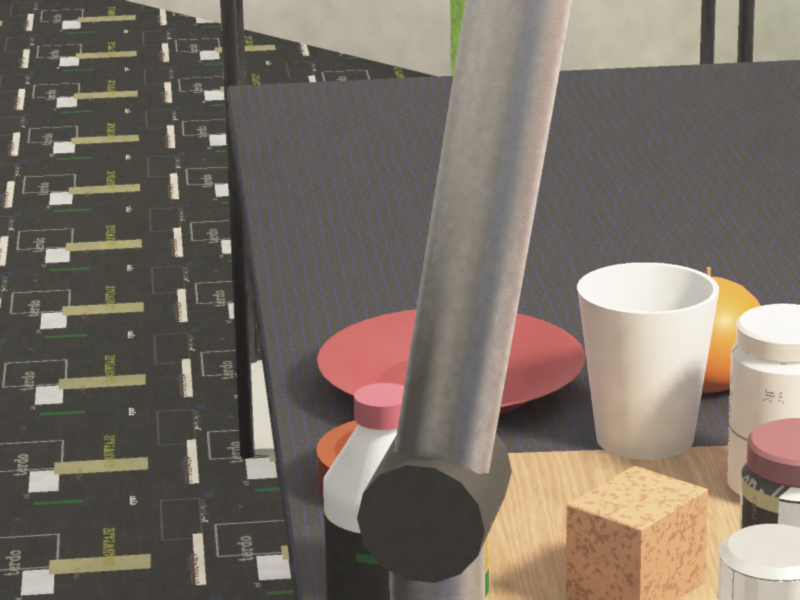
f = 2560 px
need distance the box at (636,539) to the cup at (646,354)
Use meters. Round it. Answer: Somewhere around 0.2 m.
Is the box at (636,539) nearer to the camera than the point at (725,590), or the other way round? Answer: The point at (725,590).
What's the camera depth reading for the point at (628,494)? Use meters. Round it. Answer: 1.4 m from the camera.
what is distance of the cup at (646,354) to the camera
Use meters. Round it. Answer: It's roughly 1.6 m from the lens.
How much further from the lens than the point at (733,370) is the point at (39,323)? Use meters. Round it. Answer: It's 2.0 m farther away.
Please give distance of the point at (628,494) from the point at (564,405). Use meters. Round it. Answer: Roughly 0.3 m in a straight line.
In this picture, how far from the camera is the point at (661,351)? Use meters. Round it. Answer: Estimated at 1.6 m.
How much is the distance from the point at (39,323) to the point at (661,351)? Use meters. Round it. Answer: 2.1 m or so.
